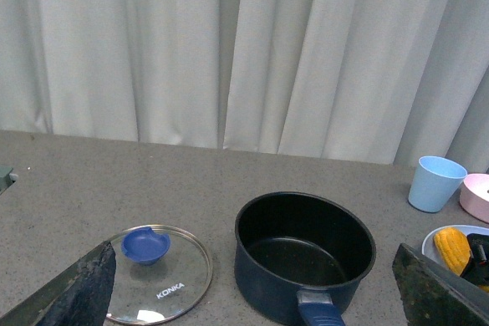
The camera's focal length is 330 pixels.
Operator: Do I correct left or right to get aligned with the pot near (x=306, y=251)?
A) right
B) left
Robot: A
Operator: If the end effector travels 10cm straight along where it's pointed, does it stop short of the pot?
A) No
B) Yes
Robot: B
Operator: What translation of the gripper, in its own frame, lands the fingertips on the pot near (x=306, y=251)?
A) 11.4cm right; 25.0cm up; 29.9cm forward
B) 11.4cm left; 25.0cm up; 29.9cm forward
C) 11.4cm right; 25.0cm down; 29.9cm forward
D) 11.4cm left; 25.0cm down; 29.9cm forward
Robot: C
